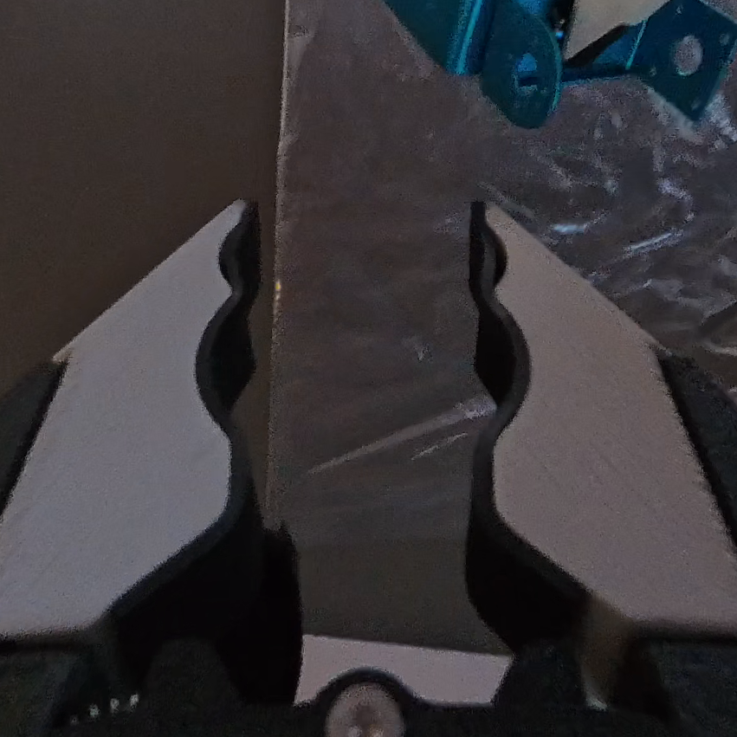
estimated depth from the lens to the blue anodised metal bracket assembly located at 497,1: 13.4 cm
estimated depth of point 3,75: 20.3 cm
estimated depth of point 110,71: 20.7 cm
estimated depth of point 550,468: 7.9 cm
